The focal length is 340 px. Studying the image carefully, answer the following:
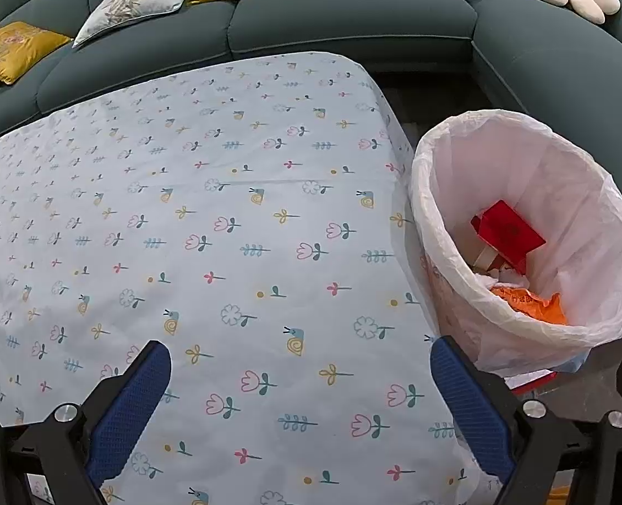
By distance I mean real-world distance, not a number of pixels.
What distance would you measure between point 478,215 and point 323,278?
10.79 inches

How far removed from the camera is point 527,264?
404 mm

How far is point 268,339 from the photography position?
9.10 inches

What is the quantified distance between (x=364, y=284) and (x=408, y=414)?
0.325 ft

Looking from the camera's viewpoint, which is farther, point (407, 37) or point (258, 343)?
point (407, 37)

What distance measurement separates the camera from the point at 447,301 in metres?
0.232

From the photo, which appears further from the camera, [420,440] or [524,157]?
[524,157]

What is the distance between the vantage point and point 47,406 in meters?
0.204

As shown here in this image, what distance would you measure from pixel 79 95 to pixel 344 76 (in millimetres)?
890

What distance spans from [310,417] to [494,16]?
102.1cm

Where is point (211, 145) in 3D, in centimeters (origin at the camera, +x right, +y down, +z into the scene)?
(-10.9, -11.8, 35.0)

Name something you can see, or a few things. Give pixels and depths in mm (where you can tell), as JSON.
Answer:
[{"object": "dark green corner sofa", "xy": [352, 18], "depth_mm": 724}, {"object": "flowered tablecloth", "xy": [164, 227], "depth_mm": 294}, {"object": "orange wrapper", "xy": [530, 307]}, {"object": "red box", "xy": [508, 232], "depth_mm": 393}, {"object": "white bag", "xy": [566, 194], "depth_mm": 311}]

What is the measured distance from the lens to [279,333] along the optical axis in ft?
0.765

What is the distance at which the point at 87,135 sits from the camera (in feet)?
1.342

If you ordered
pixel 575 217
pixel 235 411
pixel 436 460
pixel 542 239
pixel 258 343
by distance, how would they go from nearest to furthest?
1. pixel 436 460
2. pixel 235 411
3. pixel 258 343
4. pixel 575 217
5. pixel 542 239

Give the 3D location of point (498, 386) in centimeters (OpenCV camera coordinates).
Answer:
(5.1, 3.6, 7.6)

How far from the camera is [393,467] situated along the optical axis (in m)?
0.178

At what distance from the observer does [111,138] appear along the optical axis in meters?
0.391
